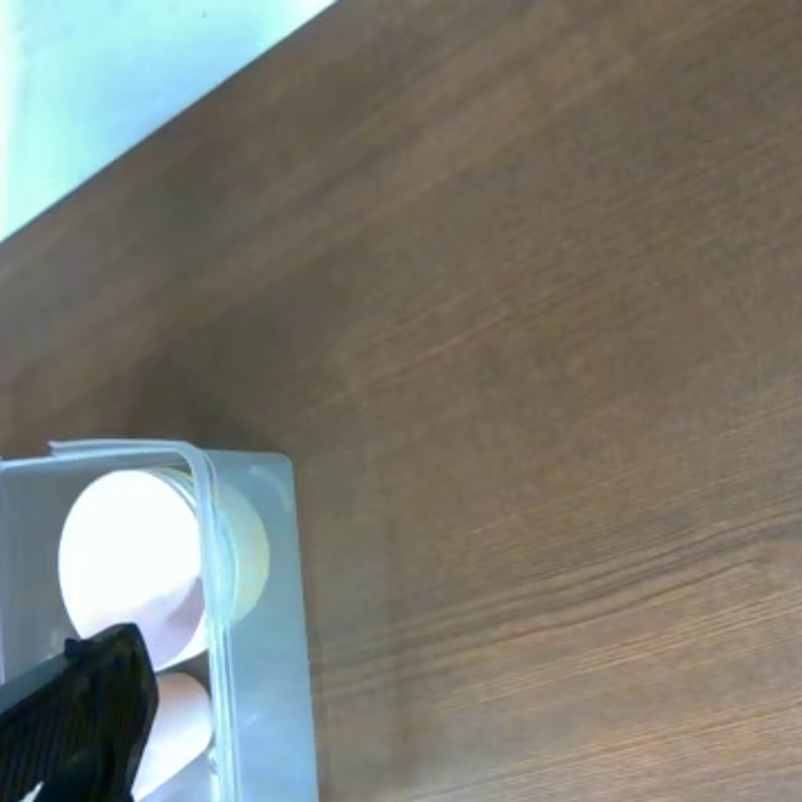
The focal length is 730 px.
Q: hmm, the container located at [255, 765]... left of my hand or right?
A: left
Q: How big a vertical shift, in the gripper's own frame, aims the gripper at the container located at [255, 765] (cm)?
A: down by 28.8
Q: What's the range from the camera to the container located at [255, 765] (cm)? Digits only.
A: 40.8
